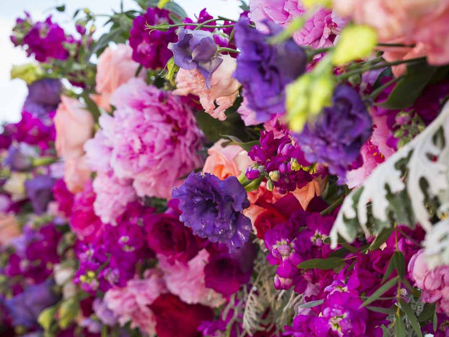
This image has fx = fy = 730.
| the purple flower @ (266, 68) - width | 7.0 cm |
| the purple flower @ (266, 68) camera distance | 50.3 cm |
